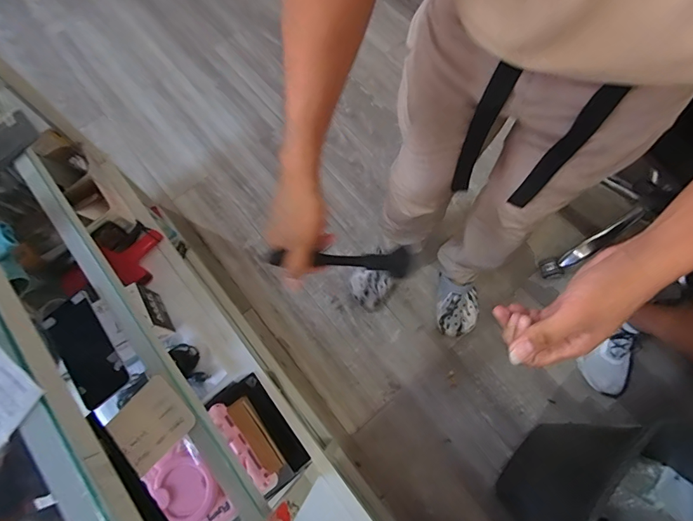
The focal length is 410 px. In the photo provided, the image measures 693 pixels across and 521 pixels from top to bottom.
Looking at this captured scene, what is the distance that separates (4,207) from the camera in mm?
804

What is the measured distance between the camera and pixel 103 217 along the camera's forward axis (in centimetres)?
86.8

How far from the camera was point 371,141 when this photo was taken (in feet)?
4.700

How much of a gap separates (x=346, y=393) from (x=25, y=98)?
0.966 metres

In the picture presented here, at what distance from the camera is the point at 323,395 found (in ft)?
3.614

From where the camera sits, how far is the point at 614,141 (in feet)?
1.767

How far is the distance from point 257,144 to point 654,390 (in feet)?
4.347

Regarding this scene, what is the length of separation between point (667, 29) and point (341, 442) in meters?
1.032

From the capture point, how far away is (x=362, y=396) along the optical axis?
109.7 cm

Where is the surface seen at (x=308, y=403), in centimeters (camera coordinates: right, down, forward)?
(-10.3, 38.3, 108.8)

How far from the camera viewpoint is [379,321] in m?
1.170

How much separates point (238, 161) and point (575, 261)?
1065 millimetres

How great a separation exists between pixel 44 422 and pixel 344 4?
42.5 centimetres

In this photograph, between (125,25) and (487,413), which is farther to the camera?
(125,25)

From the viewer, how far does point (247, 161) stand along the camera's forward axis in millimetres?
1342

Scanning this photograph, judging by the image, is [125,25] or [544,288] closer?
[544,288]

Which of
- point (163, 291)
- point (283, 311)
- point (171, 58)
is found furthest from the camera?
point (171, 58)

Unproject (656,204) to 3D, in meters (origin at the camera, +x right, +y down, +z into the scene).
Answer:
(0.810, -0.145, 1.062)

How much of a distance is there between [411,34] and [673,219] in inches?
16.03

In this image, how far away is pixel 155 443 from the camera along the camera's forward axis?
0.522 meters

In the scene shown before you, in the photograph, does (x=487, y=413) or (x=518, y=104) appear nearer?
(x=518, y=104)

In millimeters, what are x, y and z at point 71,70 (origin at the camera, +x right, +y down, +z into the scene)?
(-961, -664, 1422)

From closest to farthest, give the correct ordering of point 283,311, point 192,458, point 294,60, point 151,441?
point 294,60
point 151,441
point 192,458
point 283,311
